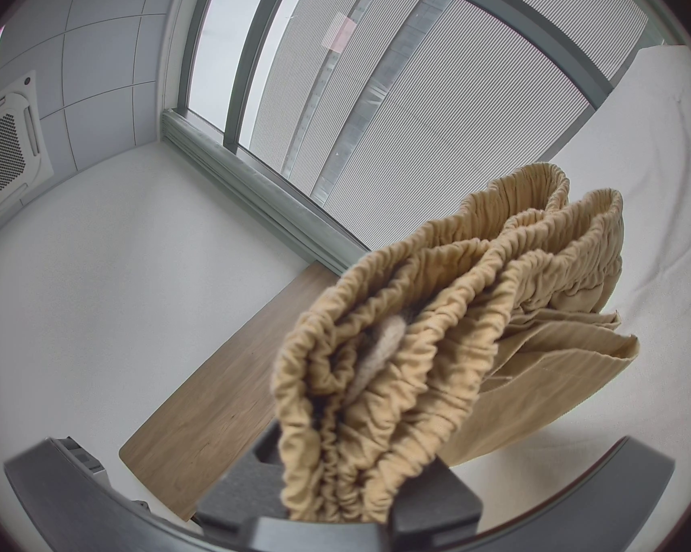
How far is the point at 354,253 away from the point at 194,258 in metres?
0.937

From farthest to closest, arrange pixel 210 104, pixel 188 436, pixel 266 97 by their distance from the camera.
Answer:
1. pixel 210 104
2. pixel 266 97
3. pixel 188 436

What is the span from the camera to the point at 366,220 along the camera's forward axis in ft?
3.816

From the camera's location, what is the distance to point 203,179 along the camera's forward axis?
137.9 cm

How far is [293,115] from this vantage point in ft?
3.301

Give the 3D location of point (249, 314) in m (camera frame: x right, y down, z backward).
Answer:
(-0.509, 0.205, -1.029)

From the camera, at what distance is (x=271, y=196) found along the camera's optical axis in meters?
1.170

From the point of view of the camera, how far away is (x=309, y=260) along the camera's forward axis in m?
1.355

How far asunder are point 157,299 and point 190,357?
36.4 cm

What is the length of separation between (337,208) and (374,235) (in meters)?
0.275

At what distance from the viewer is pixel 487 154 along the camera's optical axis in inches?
27.04

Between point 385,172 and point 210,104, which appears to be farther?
point 210,104

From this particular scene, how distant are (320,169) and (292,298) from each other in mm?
761

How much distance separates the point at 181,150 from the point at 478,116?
2.208 meters

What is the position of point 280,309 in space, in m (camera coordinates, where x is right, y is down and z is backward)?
(-0.343, 0.179, -1.073)

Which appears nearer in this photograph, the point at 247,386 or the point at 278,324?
the point at 247,386

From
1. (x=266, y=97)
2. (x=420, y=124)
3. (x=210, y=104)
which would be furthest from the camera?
(x=210, y=104)

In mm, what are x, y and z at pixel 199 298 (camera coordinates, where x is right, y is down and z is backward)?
(-762, 119, -948)

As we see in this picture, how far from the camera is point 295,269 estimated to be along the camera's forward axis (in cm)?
132.2

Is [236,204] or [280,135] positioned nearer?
[280,135]

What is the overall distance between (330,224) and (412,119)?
712mm

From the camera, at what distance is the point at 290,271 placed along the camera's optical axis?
4.245 ft

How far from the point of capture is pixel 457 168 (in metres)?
0.785
